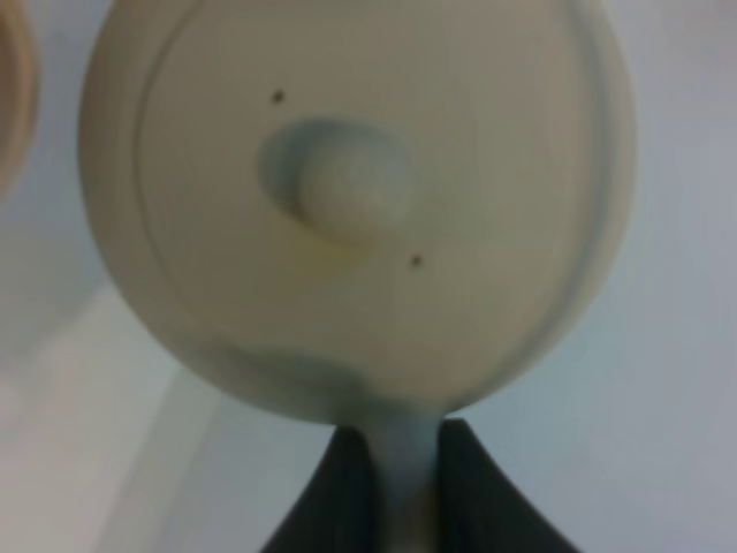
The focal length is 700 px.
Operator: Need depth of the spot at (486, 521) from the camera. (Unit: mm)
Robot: approx. 85 mm
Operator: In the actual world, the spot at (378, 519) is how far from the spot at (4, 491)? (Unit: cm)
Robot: approx. 16.8 cm
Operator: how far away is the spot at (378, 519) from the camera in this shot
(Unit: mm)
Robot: approx. 105 mm
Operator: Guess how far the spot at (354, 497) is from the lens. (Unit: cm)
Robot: approx. 9.2 cm
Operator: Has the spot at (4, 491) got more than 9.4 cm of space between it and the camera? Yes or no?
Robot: yes
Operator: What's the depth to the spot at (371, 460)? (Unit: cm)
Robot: approx. 10.4 cm
